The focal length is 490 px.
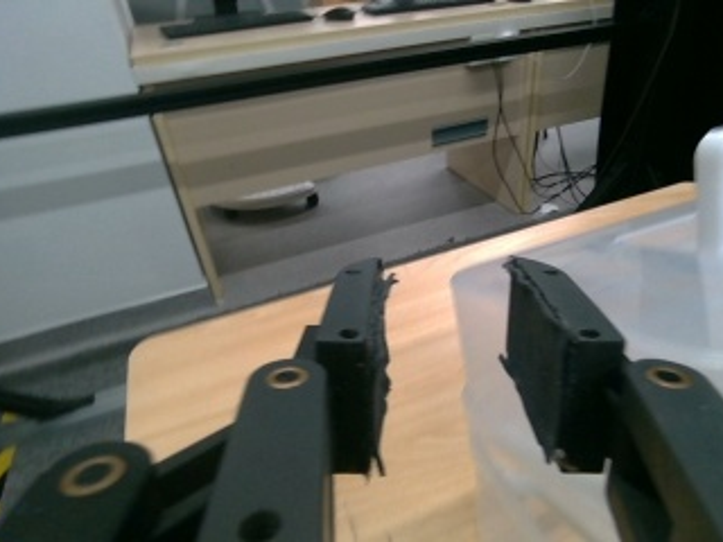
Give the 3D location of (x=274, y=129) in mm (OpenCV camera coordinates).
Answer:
(-246, -404, 1423)

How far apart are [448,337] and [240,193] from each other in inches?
44.61

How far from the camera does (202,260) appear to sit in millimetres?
1524

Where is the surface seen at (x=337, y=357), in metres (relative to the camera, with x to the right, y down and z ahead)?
(-0.003, 0.013, 0.075)

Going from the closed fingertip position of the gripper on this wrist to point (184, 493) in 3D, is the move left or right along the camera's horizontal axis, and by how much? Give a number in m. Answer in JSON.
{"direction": "left", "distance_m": 0.041}

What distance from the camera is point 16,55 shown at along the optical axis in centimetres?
111.4

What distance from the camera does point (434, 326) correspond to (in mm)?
496

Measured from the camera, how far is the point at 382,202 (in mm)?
2068

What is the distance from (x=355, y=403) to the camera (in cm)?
7.6

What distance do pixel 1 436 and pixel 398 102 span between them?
53.86 inches

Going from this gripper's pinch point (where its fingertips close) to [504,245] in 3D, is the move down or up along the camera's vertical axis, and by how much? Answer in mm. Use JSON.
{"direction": "up", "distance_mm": 40}

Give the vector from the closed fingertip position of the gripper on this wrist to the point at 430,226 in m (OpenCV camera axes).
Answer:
(0.248, -0.176, 1.753)

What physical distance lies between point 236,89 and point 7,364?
42.11 inches

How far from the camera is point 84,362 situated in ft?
4.702

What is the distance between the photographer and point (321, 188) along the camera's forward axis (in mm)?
2235

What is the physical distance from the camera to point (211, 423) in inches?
16.72

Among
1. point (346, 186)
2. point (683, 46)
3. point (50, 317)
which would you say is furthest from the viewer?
point (346, 186)

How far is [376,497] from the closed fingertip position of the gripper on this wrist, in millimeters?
285

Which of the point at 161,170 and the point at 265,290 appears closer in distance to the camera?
the point at 161,170

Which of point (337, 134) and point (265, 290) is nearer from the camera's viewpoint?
point (337, 134)

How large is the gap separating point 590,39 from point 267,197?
1264 mm

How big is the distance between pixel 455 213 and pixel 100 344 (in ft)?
4.264

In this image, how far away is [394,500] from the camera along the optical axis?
1.139 ft

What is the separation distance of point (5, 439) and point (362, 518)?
1.231m

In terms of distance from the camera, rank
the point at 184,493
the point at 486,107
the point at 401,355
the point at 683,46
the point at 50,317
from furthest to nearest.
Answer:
the point at 486,107, the point at 50,317, the point at 683,46, the point at 401,355, the point at 184,493

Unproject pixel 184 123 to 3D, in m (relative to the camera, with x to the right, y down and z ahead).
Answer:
(-0.468, -0.393, 1.334)
